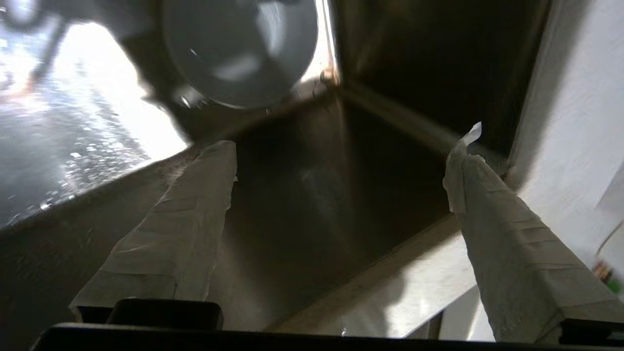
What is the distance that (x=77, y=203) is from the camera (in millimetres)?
296

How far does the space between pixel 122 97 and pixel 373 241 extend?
0.242 m

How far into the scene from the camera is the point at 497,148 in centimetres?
21.9

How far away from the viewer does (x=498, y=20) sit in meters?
0.190

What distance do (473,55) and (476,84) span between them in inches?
0.79

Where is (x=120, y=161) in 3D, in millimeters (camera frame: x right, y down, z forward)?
(-181, -15, 291)

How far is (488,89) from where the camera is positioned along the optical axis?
20.9 centimetres

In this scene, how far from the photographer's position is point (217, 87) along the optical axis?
306 mm

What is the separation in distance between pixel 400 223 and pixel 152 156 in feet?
0.786

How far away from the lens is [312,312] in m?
0.190

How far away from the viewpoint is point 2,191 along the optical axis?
263 mm

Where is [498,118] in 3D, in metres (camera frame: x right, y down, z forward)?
(0.127, -0.040, 0.214)

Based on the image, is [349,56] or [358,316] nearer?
[358,316]

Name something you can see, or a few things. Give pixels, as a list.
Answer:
- grey bowl [239, 48]

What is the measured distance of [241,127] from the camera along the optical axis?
1.121 feet

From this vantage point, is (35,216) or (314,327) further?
(35,216)

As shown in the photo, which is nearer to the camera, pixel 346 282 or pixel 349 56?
pixel 346 282

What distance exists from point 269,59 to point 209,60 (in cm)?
5.9
